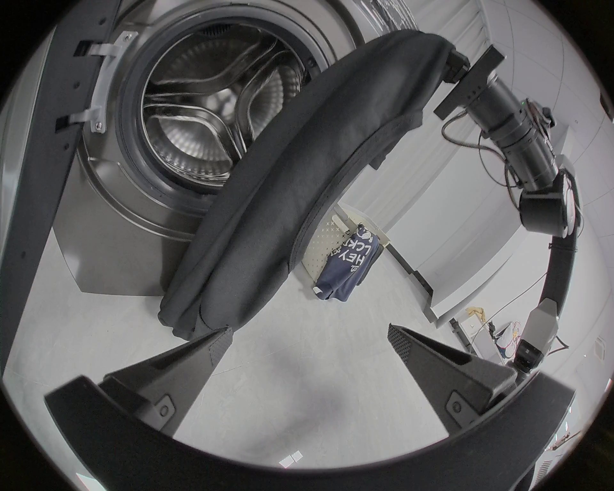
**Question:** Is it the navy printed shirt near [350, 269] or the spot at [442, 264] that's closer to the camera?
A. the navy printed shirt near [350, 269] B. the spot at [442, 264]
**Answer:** A. the navy printed shirt near [350, 269]

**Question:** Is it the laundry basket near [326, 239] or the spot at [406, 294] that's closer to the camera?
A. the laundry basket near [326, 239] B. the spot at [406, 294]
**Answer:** A. the laundry basket near [326, 239]

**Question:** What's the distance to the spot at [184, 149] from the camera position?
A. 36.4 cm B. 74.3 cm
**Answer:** A. 36.4 cm

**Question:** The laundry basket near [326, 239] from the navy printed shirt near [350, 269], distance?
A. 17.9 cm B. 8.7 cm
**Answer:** A. 17.9 cm

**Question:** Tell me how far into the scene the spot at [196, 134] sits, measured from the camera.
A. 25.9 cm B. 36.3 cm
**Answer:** B. 36.3 cm

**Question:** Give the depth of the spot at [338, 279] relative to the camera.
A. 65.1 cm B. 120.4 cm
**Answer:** A. 65.1 cm

